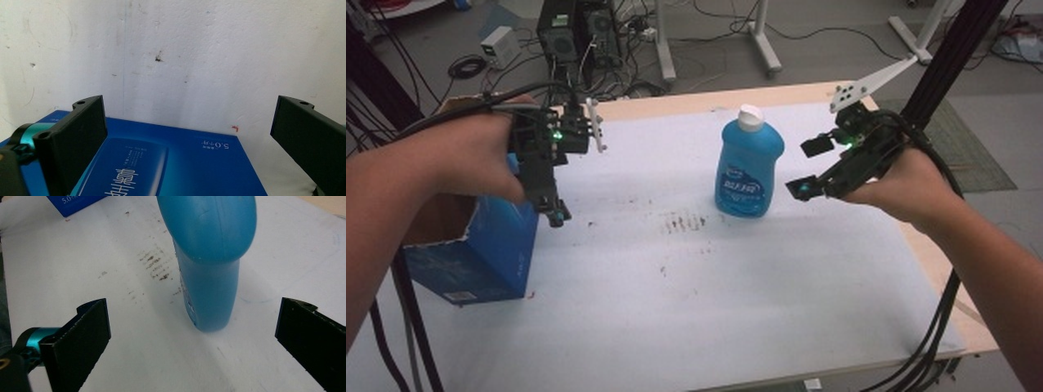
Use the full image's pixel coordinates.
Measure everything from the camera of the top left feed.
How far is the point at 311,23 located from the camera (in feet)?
0.627

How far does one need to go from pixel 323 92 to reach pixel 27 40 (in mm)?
362

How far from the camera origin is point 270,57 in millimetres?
205

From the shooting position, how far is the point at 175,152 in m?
0.187

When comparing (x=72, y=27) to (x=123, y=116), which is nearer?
(x=72, y=27)

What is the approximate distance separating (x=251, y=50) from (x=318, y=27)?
7.3 cm

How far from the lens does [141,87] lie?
220 millimetres

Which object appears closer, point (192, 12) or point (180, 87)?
point (192, 12)

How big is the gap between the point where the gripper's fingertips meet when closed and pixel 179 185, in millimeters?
74

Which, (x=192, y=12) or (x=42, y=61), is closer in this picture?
(x=192, y=12)

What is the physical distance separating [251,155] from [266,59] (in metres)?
0.133

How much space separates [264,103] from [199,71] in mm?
94

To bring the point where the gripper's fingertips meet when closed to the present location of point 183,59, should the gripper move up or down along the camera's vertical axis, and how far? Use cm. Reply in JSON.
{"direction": "up", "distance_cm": 5.3}

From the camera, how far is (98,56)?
209mm

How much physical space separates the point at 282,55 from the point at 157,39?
0.146 m

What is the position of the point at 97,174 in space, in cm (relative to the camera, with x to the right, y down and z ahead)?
(-6.2, 6.3, 14.5)

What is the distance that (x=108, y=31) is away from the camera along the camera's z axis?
199mm

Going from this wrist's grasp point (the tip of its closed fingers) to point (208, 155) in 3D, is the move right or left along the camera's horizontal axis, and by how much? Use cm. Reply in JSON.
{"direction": "right", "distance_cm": 2.8}

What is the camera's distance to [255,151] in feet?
0.815

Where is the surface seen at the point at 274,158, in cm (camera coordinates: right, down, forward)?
(14.5, 8.6, 25.2)

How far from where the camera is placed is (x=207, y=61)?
20.8 cm

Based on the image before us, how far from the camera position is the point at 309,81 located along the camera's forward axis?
213 mm

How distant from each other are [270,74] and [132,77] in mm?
167

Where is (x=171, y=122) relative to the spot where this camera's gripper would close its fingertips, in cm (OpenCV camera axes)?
(-1.1, 2.6, 12.2)

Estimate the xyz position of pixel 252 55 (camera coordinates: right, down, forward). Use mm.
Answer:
(92, -50, 204)
